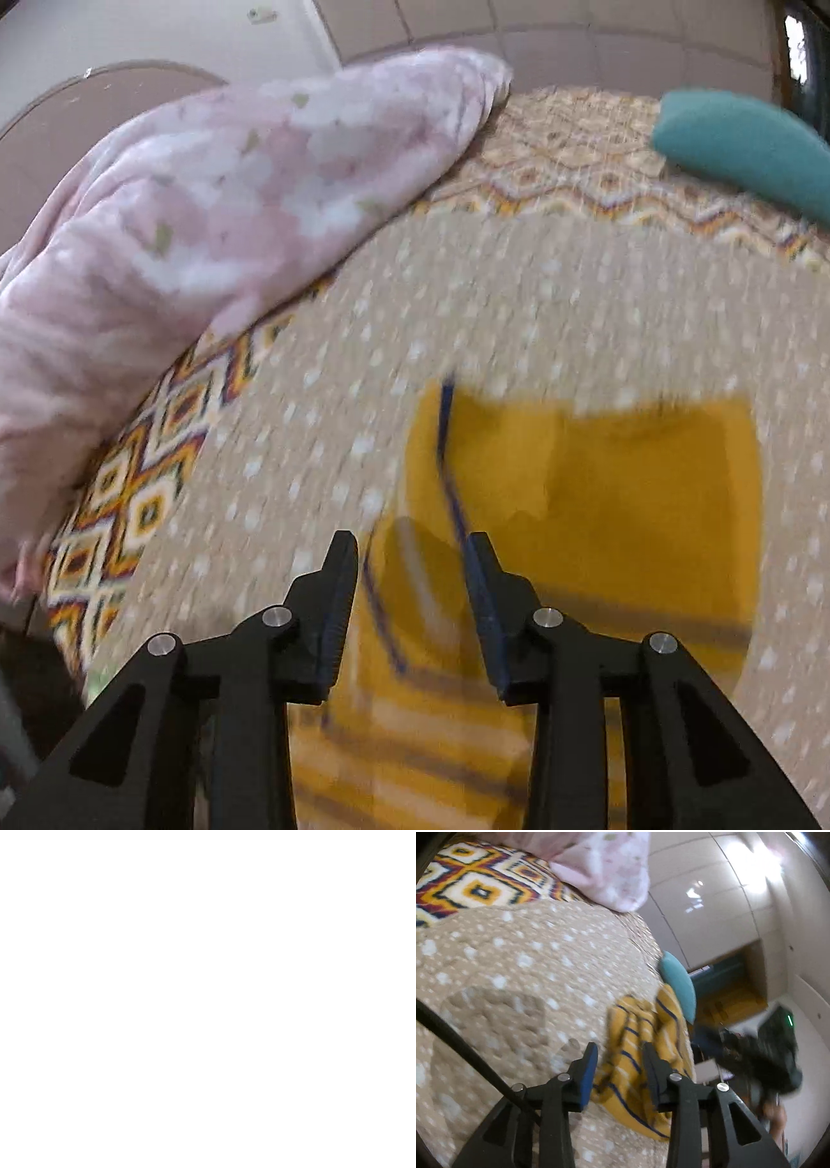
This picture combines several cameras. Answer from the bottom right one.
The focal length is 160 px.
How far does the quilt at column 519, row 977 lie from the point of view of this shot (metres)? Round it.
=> I'd say 0.12 m.
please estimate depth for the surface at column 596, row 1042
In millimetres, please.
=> Estimated at 178 mm.
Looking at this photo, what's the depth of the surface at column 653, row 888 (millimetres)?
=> Its depth is about 1580 mm.
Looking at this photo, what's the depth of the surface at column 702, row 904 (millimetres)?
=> Around 1557 mm.
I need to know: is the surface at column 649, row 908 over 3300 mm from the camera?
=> no
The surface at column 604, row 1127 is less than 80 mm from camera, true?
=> no
